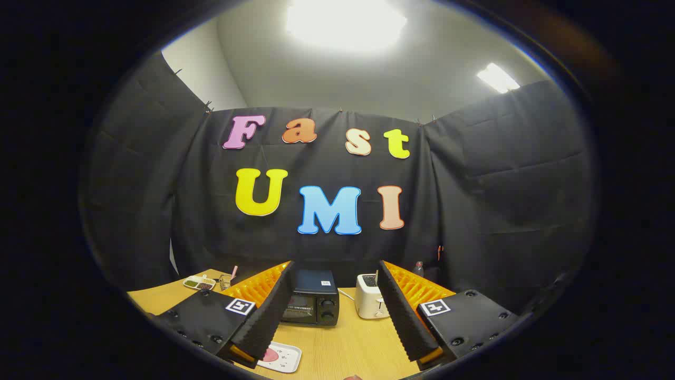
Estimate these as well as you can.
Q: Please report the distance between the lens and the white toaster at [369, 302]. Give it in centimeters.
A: Depth: 40.3 cm.
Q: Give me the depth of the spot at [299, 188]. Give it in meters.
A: 0.929 m.
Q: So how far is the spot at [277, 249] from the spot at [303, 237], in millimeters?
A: I'd say 168 mm.
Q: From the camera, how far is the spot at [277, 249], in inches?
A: Maybe 32.9 in.
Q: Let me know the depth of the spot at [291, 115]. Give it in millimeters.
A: About 1032 mm.
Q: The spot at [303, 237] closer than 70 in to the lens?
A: yes
